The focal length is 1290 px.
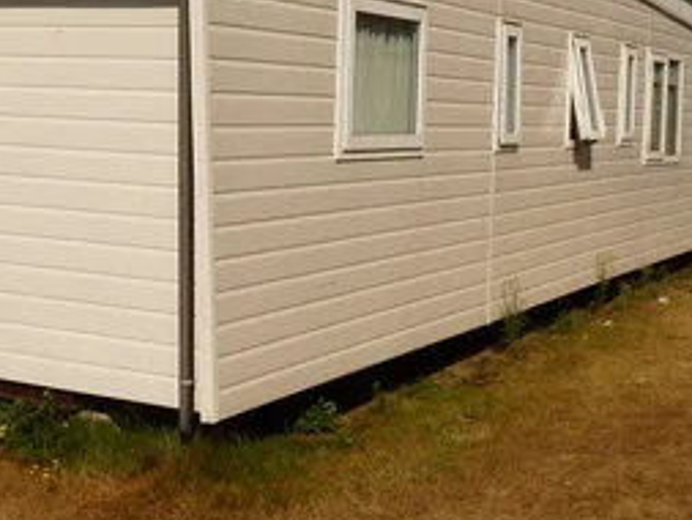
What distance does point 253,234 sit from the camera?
18.8 ft

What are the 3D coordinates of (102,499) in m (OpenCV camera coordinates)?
(-1.05, 1.03, 5.61)

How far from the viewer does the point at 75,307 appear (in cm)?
603

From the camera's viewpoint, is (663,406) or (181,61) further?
(663,406)

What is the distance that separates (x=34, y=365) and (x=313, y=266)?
4.63 ft

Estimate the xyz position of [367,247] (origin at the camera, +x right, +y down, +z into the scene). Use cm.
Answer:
(11, -7, 670)

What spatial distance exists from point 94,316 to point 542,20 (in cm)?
418

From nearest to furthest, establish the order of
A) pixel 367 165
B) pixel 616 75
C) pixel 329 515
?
pixel 329 515
pixel 367 165
pixel 616 75

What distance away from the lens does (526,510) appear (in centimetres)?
568

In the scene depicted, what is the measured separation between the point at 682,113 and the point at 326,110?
721cm

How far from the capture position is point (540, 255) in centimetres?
914

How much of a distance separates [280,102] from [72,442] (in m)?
1.85

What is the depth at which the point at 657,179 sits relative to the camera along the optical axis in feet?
39.3

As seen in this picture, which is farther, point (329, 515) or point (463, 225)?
point (463, 225)

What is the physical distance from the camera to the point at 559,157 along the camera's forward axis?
9.32m

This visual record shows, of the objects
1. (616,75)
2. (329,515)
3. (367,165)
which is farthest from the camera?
(616,75)

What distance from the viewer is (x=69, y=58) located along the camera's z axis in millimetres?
5912

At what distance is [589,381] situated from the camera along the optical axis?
8.24 m

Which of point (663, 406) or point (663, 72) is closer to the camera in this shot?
point (663, 406)

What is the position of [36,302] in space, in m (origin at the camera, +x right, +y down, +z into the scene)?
(-1.47, 0.20, 6.14)

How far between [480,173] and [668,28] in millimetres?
4819

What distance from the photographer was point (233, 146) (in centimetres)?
556

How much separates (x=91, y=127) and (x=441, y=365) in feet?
11.1
